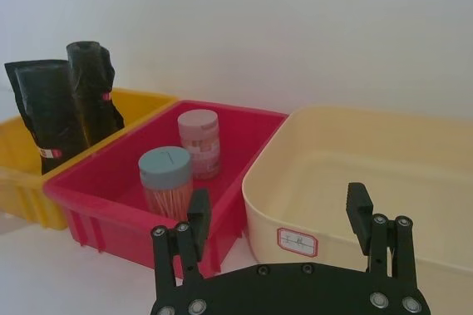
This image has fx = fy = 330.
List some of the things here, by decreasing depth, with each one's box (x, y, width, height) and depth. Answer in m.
black plastic pouch: [67, 41, 57, 104]; 0.419 m
pink lidded jar: [178, 110, 42, 70]; 0.386 m
black plastic pouch: [5, 60, 84, 114]; 0.335 m
yellow plastic bin: [0, 88, 177, 141]; 0.327 m
red plastic bin: [44, 101, 243, 176]; 0.282 m

